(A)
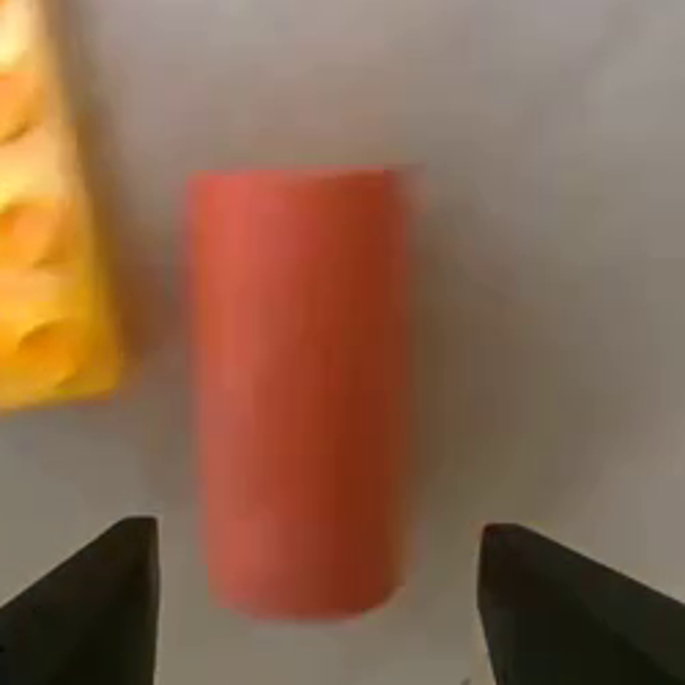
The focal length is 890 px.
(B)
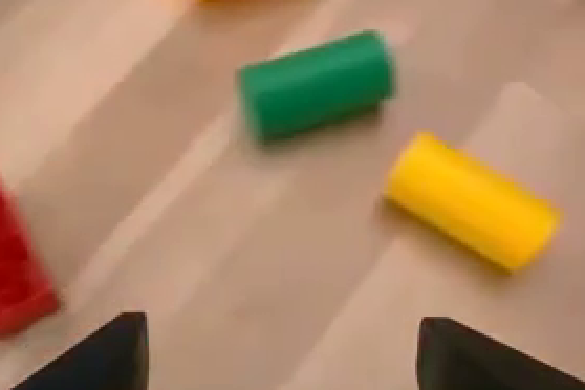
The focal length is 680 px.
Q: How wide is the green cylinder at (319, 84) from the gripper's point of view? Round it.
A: 3cm.
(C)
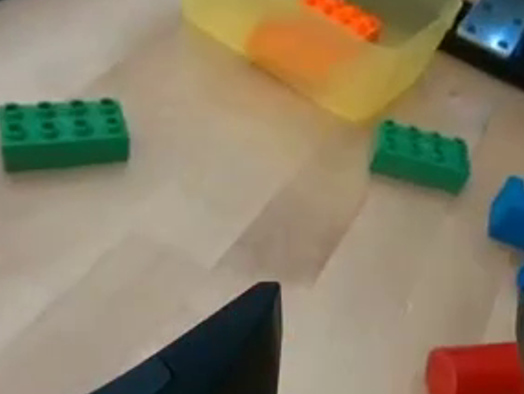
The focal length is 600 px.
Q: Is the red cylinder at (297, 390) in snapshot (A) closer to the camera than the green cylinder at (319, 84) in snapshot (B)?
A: Yes.
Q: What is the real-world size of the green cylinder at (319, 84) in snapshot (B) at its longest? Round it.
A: 6cm.
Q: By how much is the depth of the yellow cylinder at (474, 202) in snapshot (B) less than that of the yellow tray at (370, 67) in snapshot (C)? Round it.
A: 12cm.
